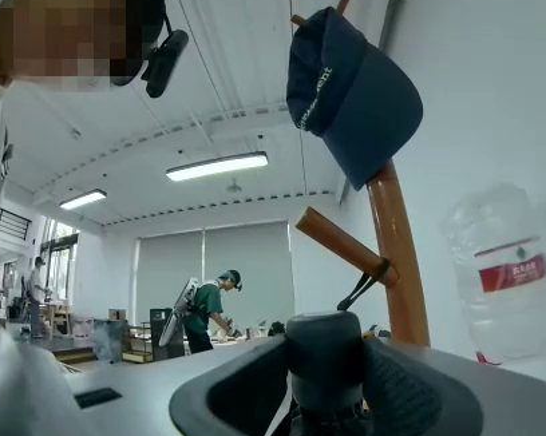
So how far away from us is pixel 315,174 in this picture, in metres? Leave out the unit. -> 3.080
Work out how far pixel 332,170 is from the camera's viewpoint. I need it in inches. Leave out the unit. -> 116.8
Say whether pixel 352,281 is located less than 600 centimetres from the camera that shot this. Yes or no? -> Yes
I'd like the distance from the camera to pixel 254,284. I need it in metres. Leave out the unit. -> 3.413
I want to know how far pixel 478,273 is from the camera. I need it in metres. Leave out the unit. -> 0.304
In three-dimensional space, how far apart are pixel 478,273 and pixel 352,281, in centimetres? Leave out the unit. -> 298.3
